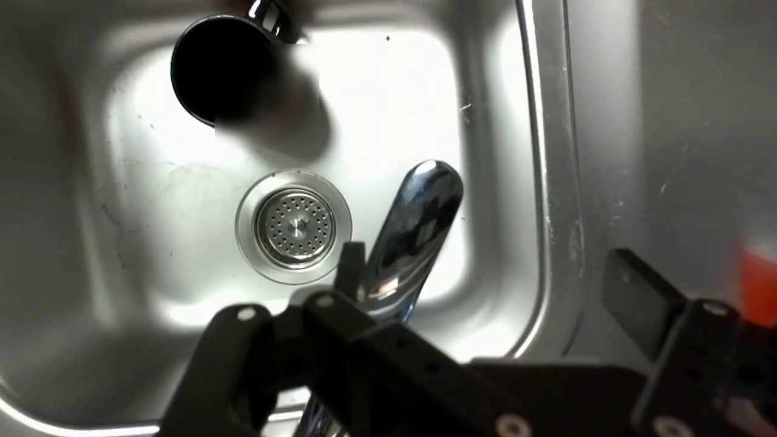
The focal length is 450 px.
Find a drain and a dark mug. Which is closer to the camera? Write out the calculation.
Drain: pixel (292, 222), depth ≈ 46.7 cm
Dark mug: pixel (233, 73), depth ≈ 35.3 cm
Compare the depths: 35.3 < 46.7
Closer to the camera: dark mug
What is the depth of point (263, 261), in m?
0.471
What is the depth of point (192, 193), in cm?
45.6
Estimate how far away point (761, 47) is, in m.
0.318
